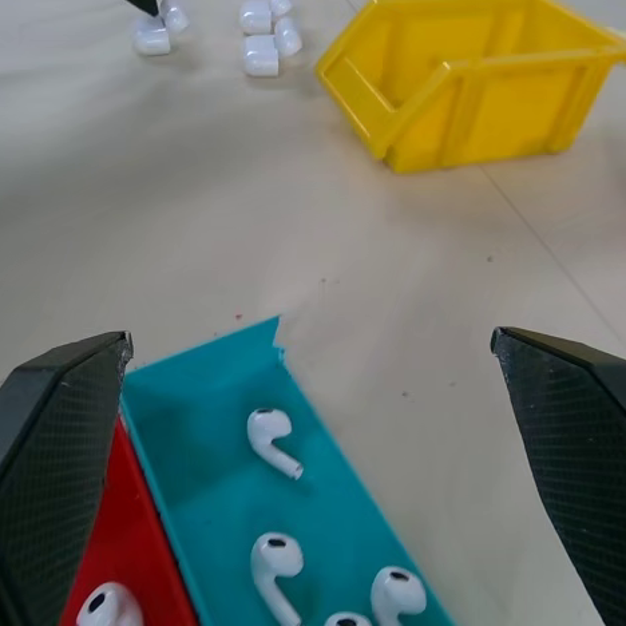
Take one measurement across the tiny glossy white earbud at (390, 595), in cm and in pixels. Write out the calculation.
Physical size ≈ 1.8 cm
Opposite edges: (371, 595), (426, 595)
Size in the image = 426 - 371 = 55 px
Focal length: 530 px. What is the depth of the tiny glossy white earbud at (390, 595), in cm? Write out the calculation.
Depth = focal length * physical size / size in the image = 530 * 1.8 / 55 = 17.3 cm
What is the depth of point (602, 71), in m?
0.345
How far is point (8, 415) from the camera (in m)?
0.065
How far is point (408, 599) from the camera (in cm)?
17.3
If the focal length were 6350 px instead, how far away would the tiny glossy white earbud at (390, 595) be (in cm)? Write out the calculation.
Depth = focal length * physical size / size in the image = 6350 * 1.8 / 55 = 207.8 cm
